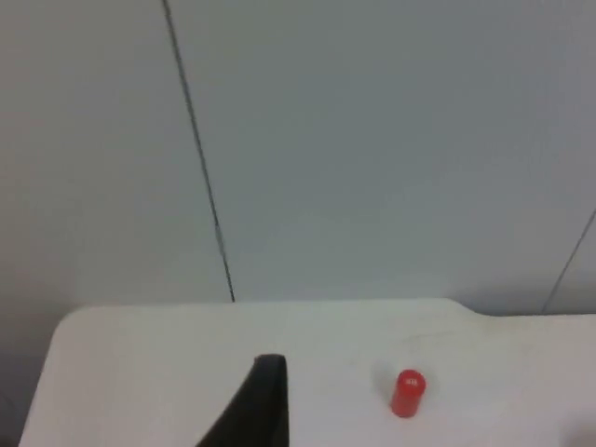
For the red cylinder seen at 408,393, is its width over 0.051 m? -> no
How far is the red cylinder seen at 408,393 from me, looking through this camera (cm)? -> Maybe 57.5 cm.
